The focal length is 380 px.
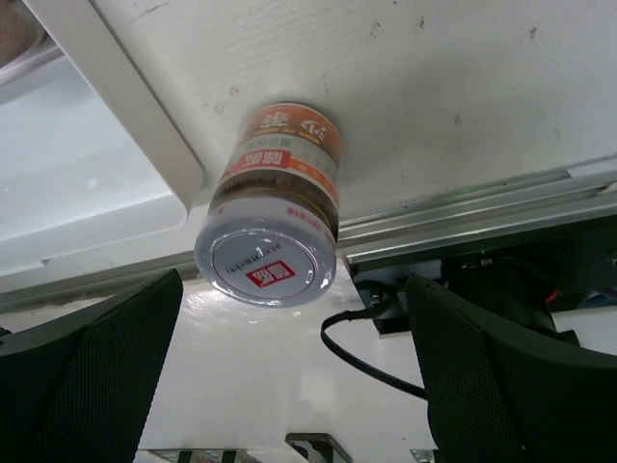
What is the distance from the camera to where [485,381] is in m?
0.082

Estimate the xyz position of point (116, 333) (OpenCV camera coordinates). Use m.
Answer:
(-0.051, 0.025, 0.099)

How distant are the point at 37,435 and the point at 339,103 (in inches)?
7.35

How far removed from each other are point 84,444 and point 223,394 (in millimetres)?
475

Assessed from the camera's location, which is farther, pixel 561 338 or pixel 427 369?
pixel 561 338

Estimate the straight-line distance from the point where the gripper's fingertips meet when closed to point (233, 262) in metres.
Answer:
0.029

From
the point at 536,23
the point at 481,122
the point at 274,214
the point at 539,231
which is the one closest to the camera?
the point at 274,214

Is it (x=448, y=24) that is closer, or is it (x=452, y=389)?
(x=452, y=389)

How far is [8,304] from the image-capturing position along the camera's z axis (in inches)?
15.82

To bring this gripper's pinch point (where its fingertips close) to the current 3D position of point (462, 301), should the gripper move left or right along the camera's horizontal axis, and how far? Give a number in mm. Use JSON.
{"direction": "right", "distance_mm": 51}

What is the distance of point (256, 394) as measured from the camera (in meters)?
0.513

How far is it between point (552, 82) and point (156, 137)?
0.207m

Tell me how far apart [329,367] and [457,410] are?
1.155 feet

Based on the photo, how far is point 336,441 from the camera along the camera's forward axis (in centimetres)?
63.7

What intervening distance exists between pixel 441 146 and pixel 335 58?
0.259 feet

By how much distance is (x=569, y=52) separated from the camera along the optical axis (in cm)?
17.6

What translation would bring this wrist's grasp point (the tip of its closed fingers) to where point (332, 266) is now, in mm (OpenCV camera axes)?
(16, -4, 10)

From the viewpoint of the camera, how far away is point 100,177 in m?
0.256

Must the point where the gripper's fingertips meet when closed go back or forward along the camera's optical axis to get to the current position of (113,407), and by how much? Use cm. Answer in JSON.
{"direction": "back", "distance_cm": 5.1}

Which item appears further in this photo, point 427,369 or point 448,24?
point 448,24

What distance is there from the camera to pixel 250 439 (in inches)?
26.60

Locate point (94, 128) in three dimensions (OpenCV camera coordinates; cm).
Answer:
(-13.0, -6.6, 22.7)

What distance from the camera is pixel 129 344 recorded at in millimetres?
107

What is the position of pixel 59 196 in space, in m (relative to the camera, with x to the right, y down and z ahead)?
(-0.181, -0.030, 0.271)

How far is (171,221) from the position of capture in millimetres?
239

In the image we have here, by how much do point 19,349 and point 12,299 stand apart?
0.415 m

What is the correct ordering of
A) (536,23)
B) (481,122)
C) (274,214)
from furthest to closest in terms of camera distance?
(481,122) > (536,23) > (274,214)
